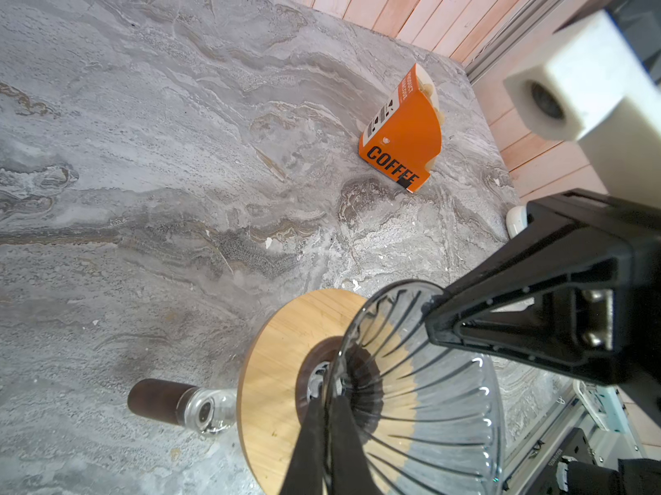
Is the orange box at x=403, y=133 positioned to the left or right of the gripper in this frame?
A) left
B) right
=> B
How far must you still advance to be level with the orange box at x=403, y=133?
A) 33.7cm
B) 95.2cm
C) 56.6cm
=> A
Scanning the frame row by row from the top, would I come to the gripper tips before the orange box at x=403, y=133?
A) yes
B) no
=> B
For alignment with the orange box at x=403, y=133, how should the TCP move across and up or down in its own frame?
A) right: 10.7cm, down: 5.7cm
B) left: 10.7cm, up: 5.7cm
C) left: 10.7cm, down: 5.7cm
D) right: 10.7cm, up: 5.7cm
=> D
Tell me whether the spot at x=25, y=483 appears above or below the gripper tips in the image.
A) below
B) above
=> A
